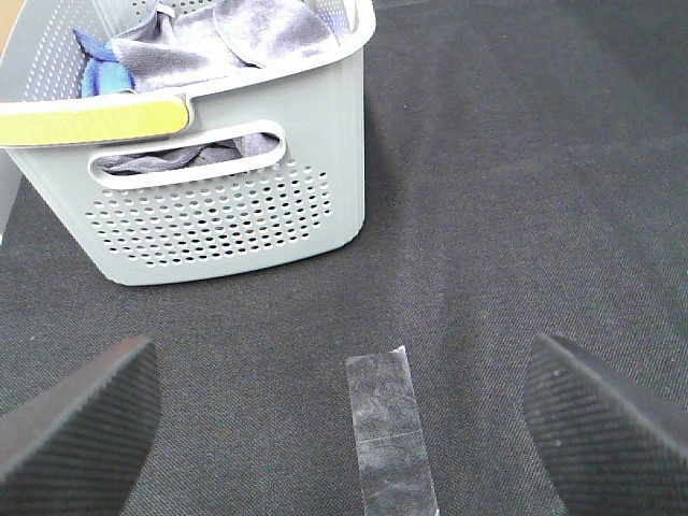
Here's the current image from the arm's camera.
1. So how far away from us is point x=43, y=425 in this picture? Reply in plain English.
The camera is separated from point x=43, y=425 by 0.080 m.
2. How far does point x=166, y=85 lie from the point of view of this shot? Reply in plain English.
Relative to the camera, point x=166, y=85 sits at a depth of 0.477 m.
3. What's the range from the camera to point x=67, y=493? Reply in plain English.
Point x=67, y=493 lies at roughly 0.082 m from the camera.
4. How far away does point x=474, y=376 sit from the point where this was shot? Reply in plain English.
Measured from the camera, point x=474, y=376 is 0.378 m away.
